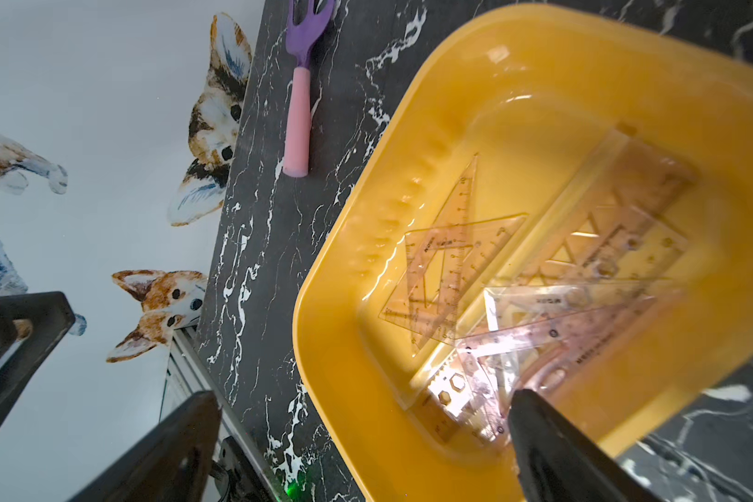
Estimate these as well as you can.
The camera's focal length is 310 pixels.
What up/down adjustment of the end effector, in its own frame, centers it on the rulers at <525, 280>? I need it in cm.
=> down 2.5
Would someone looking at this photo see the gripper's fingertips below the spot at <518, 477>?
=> No.
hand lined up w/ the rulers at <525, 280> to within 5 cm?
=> No.
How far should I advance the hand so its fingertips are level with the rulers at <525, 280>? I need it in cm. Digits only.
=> 9.8
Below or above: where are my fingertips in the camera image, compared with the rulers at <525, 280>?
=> Below.
